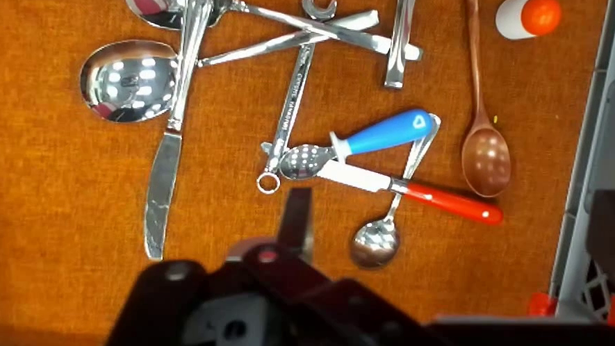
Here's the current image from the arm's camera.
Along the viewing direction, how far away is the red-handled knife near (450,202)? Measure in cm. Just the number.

43.7

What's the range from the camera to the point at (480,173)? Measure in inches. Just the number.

17.0

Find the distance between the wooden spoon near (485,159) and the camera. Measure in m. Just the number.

0.430

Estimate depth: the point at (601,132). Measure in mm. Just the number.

424

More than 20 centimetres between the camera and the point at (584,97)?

yep

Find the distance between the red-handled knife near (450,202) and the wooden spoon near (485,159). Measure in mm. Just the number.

48

